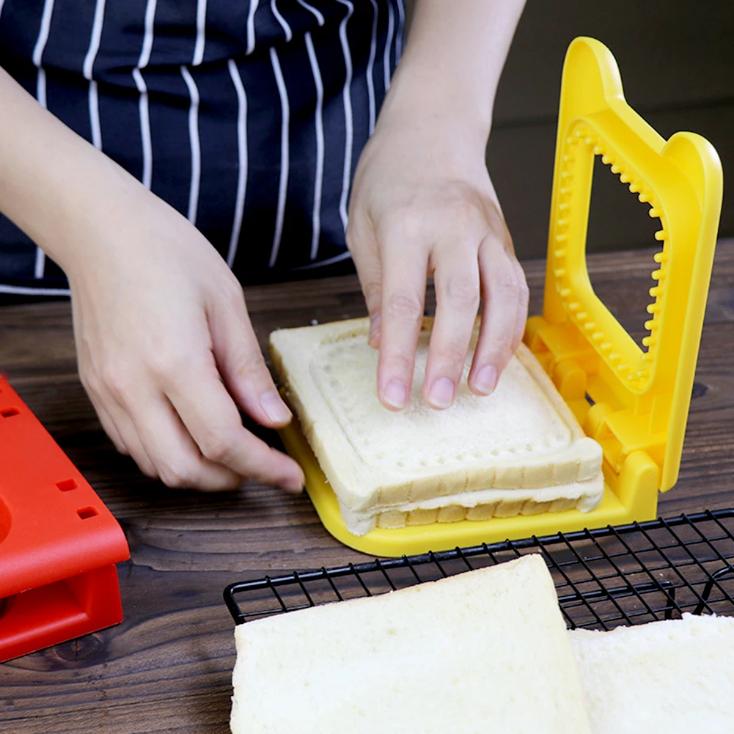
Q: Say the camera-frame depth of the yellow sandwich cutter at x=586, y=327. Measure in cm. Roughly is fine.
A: 63 cm
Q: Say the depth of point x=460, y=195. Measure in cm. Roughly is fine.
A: 63 cm
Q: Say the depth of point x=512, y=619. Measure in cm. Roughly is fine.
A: 51 cm
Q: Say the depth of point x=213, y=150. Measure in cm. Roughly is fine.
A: 73 cm
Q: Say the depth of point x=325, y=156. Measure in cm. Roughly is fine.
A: 77 cm
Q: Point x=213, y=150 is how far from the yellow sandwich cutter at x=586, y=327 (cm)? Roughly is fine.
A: 21 cm
